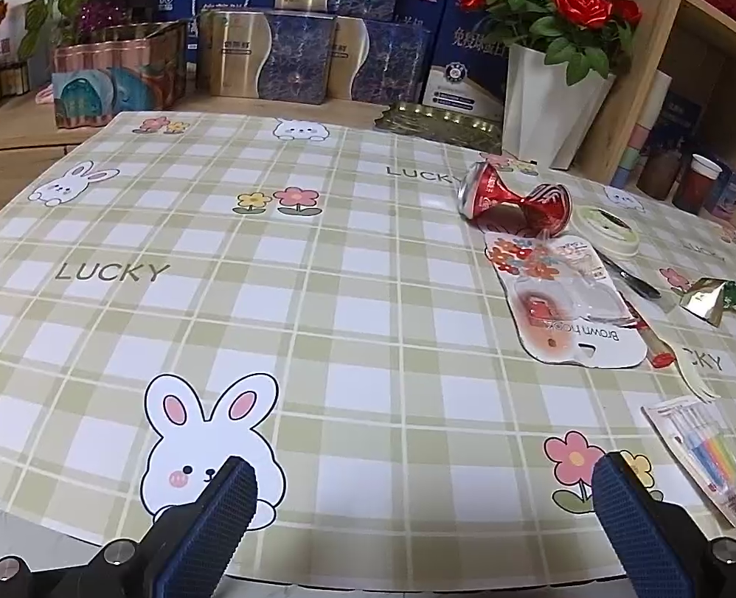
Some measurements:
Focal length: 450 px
the spot at (605, 137) depth:
64.1 centimetres.
direct distance the spot at (552, 461)–the spot at (503, 505):
4.5 centimetres.
the spot at (552, 461) depth value:
22.5 centimetres.
Distance (the spot at (717, 432), the spot at (564, 349)):
13.2 centimetres.
distance between the spot at (59, 224) and the spot at (605, 137):
75.4 centimetres.
depth reading for the spot at (564, 349):
29.4 centimetres.
the spot at (717, 432) camera depth:
23.7 centimetres.
